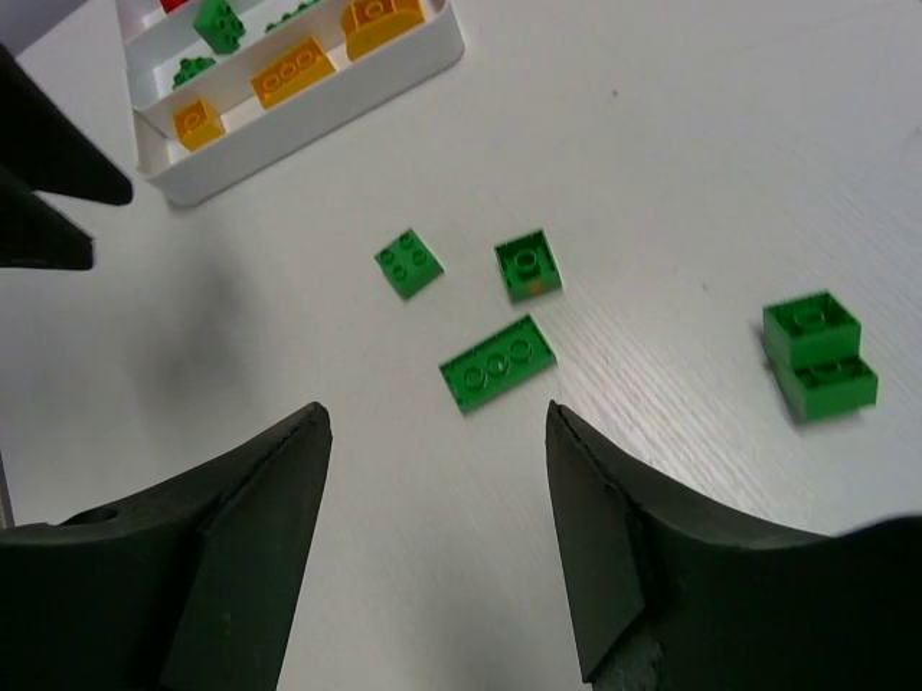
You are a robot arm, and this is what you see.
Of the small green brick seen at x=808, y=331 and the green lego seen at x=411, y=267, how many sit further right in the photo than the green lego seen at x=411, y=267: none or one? One
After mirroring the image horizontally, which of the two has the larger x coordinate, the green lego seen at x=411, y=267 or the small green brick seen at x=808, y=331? The green lego
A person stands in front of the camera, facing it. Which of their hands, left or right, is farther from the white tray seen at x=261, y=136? Left
